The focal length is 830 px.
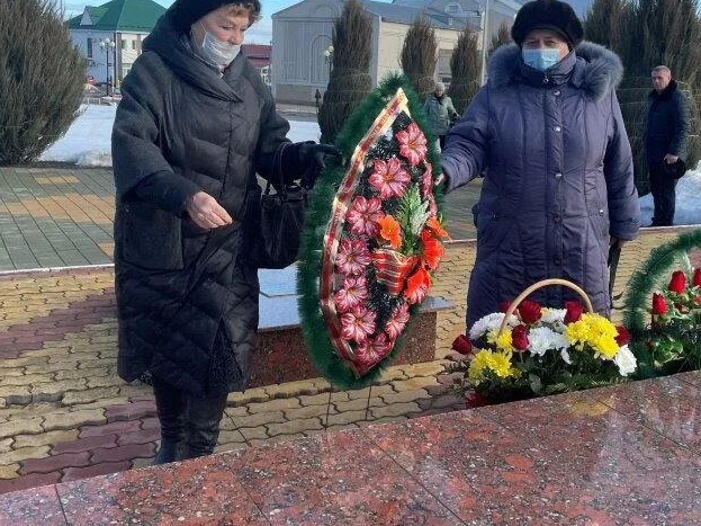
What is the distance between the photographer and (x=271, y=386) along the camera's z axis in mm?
4373

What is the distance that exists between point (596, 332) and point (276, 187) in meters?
1.25

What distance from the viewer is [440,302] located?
15.2ft

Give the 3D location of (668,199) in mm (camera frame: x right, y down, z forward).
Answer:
(3391, -670, 8657)

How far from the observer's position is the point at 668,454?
2.42 metres

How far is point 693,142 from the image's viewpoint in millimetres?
13054

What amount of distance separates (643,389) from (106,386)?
8.80ft

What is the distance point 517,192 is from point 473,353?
28.5 inches

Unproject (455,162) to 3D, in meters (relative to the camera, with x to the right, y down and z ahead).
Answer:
(0.39, -0.38, 3.07)

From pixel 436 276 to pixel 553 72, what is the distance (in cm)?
375

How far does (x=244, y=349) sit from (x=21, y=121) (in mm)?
11933

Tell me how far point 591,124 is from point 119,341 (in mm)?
1917

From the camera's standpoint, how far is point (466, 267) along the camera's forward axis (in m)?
7.07

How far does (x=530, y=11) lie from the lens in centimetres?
312

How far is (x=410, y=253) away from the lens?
285 centimetres

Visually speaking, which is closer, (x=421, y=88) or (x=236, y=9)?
(x=236, y=9)

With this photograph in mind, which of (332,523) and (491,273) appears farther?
(491,273)

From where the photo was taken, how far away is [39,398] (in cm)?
417

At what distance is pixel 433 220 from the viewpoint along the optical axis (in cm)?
287

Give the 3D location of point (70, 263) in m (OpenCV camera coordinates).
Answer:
(-2.31, -0.01, 6.96)

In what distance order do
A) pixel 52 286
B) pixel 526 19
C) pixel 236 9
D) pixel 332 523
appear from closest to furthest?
pixel 332 523
pixel 236 9
pixel 526 19
pixel 52 286

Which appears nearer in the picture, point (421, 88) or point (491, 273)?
point (491, 273)

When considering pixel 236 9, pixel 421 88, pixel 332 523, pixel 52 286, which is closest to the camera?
pixel 332 523
